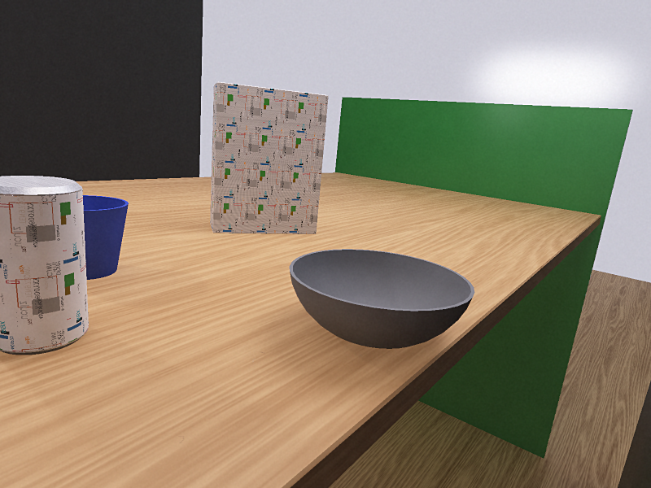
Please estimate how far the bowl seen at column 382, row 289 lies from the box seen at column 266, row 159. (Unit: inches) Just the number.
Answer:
13.3
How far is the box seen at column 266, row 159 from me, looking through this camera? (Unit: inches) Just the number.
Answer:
27.8
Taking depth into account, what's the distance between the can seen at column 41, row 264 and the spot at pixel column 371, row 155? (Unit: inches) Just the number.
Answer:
62.8
